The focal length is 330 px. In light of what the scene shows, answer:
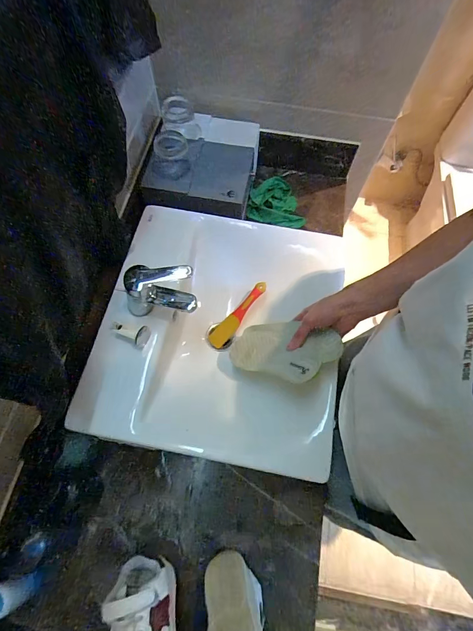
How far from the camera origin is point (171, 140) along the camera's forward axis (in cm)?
66.9

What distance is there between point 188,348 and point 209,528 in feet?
1.05

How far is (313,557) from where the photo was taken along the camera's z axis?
1.854 ft

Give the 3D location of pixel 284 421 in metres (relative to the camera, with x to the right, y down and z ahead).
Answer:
(0.086, 0.189, 0.588)

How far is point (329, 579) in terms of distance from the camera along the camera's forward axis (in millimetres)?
1107

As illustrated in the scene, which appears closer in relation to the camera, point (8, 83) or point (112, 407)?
point (8, 83)

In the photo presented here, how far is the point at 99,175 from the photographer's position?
1.775 feet

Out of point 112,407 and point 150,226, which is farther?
point 150,226

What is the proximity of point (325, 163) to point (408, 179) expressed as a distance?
794mm

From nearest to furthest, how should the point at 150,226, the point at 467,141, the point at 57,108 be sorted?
1. the point at 57,108
2. the point at 150,226
3. the point at 467,141

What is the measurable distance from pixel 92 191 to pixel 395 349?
0.52m

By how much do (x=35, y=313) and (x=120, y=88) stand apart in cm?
43.9

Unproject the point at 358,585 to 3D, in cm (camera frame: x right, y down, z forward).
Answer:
(40.5, 89.9, 109.6)

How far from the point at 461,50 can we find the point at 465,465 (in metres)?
1.42

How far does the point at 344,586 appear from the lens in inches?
43.18

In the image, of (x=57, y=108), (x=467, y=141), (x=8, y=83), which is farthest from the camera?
(x=467, y=141)

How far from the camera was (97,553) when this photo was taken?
1.814 feet

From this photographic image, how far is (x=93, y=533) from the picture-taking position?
1.846 feet

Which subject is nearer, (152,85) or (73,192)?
(73,192)

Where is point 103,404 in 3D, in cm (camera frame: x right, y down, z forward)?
(-21.5, 14.5, 53.4)

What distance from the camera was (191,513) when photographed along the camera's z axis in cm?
59.1

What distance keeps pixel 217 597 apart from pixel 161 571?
9.3 centimetres

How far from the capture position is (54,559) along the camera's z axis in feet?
1.69
